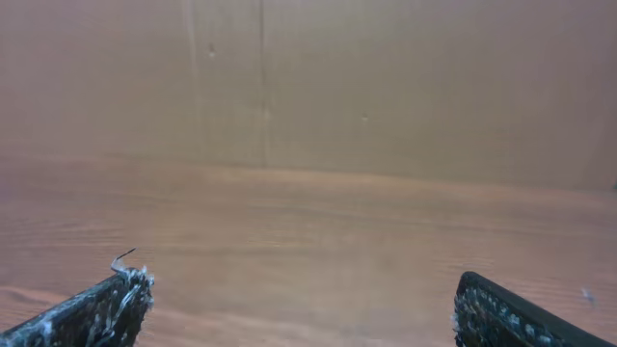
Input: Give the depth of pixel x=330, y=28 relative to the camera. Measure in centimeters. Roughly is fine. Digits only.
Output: 54
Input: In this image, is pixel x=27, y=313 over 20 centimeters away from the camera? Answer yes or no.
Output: Yes.
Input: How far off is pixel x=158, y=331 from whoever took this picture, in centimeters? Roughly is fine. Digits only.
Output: 30
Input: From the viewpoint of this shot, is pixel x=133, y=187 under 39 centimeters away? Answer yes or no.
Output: No.
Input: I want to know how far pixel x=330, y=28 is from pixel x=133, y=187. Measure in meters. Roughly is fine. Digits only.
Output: 0.45
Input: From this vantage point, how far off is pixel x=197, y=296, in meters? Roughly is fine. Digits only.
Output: 0.34
